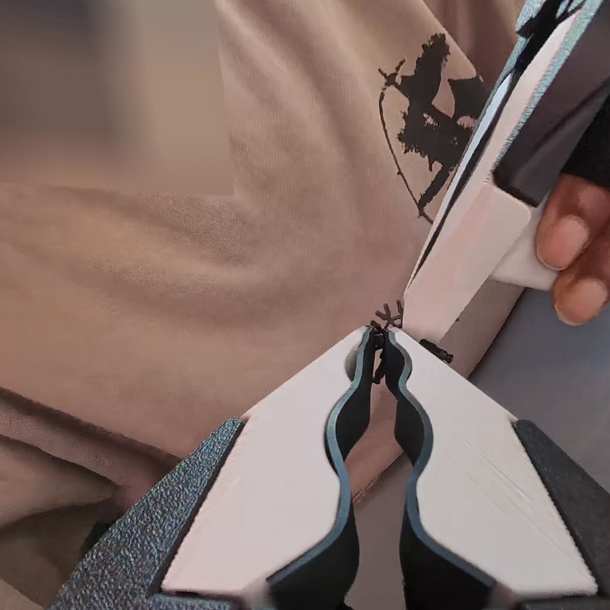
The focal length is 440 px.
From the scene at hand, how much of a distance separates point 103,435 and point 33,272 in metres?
0.094

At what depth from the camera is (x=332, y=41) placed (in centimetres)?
29.5

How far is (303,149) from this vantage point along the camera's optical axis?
286 mm

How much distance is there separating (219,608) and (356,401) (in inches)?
2.17

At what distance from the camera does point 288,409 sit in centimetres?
9.9

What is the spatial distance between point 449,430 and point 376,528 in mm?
192

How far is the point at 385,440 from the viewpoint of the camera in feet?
0.876

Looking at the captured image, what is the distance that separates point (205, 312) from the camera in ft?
0.878

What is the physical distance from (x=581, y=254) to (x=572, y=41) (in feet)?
0.170

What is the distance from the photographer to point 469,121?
306 mm

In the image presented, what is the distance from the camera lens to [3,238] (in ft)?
0.861

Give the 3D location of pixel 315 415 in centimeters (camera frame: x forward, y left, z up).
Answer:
(9.5, -0.2, -2.5)

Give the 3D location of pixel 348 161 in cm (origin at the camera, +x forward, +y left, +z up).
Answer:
(28.9, -2.9, 8.4)

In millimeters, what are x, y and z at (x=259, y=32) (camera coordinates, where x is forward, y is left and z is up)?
(300, 22, 154)

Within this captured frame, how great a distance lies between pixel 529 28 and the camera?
0.147 meters

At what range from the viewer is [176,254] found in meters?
0.269
